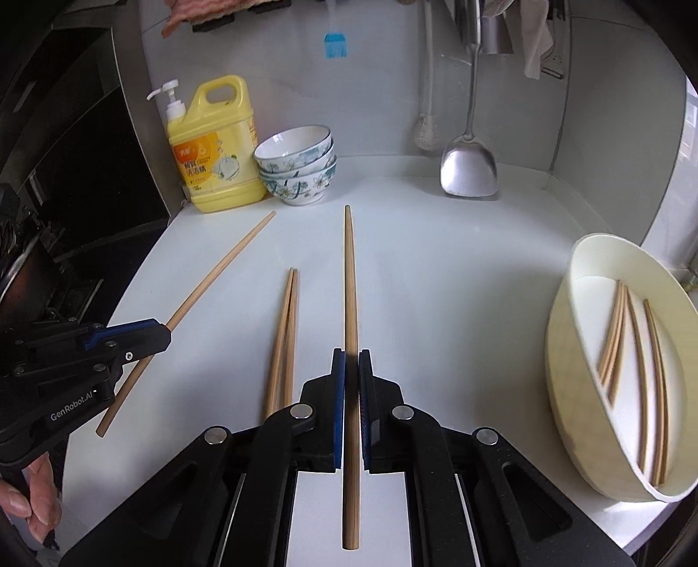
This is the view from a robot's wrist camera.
Question: What distance is the point at x=375, y=291 from the camera at (centimeters)?
Answer: 27.2 cm

Question: is the point at x=421, y=269 further away than 20 cm from cam
(Y/N)
Answer: Y

Question: What distance is the point at x=121, y=302 from the camera at (centimeters)?
Answer: 29.4 cm

Question: For the point at x=152, y=449 and the point at x=146, y=180, whose distance to the camera is larger?
Answer: The point at x=146, y=180

Question: Which sits further from the lens, the point at x=364, y=307 or the point at x=236, y=184?
Answer: The point at x=236, y=184

Question: Any idea how far the point at x=421, y=269 is from the point at x=152, y=449 (centimeters)?
Answer: 33.2 cm

